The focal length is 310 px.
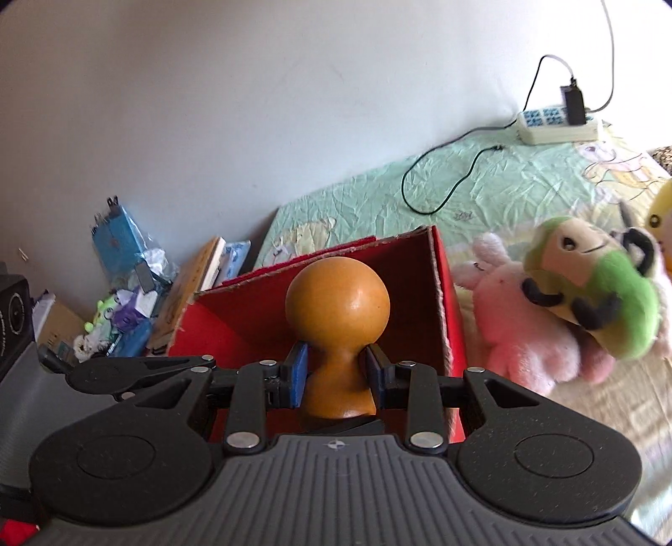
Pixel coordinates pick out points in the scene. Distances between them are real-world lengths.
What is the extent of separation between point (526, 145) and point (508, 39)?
22.0cm

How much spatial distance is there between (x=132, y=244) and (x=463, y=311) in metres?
0.86

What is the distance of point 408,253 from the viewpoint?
268 mm

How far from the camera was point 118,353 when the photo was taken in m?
0.70

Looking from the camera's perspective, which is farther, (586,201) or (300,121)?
(300,121)

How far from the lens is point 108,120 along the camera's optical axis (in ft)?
1.90

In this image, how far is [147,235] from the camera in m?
0.81

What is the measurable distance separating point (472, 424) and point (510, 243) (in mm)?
339

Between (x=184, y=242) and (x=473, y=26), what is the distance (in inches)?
35.56

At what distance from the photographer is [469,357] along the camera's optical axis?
28.2cm

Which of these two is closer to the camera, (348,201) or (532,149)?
(532,149)

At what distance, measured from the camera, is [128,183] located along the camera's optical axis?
27.93 inches

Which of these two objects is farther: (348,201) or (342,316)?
(348,201)

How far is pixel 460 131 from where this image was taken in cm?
56.4

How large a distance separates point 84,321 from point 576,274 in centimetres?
147.3

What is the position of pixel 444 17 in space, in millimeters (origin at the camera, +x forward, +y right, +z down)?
(401, 191, -463)

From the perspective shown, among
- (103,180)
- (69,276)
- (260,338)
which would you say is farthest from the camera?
(69,276)

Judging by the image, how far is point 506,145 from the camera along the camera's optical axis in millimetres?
486

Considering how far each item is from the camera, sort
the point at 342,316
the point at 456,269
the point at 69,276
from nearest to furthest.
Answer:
the point at 342,316, the point at 456,269, the point at 69,276

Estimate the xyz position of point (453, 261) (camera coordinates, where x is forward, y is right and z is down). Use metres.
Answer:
(0.376, 0.144, -0.014)

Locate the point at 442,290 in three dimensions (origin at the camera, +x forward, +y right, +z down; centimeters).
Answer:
(19.7, 6.8, 1.1)

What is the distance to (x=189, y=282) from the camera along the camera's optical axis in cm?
61.8

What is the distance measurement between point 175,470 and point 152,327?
0.75 meters
